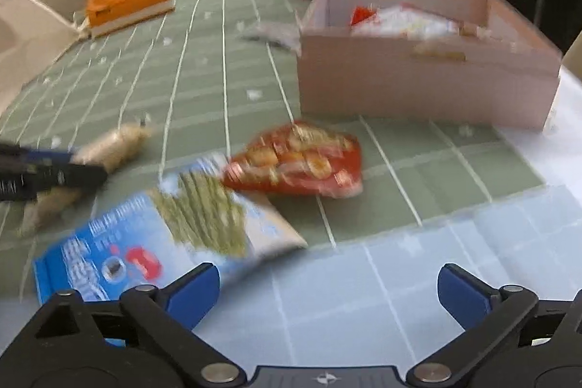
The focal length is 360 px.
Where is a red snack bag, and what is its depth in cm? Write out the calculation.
Location: (293, 159)
Edges: (240, 153), (361, 162)
Apparent span = √((361 − 240)² + (162 − 153)²) = 121 px
Real span ≈ 7.4 cm
Depth = focal length × real span ÷ apparent span = 360 × 7.4 ÷ 121 = 22.0 cm
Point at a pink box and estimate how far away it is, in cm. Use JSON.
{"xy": [465, 80], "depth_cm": 24.2}
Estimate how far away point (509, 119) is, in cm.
25.7
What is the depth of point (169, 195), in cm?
19.8
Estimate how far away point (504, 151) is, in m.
0.239
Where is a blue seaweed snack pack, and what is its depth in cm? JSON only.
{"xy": [189, 222], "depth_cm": 18.3}
